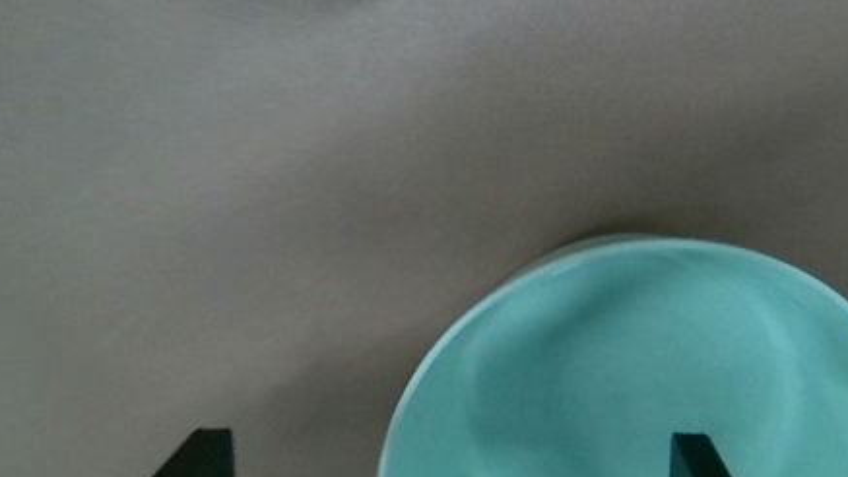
Operator: How much lateral travel brings the tool tip in line with the bowl at x=652, y=429?
Options: left: 5.1cm | right: 5.1cm
Robot: right: 5.1cm
Operator: Guess how far the bowl at x=652, y=429 is from the lens.
Options: 30.8cm | 20.1cm | 72.0cm | 47.1cm
Robot: 20.1cm
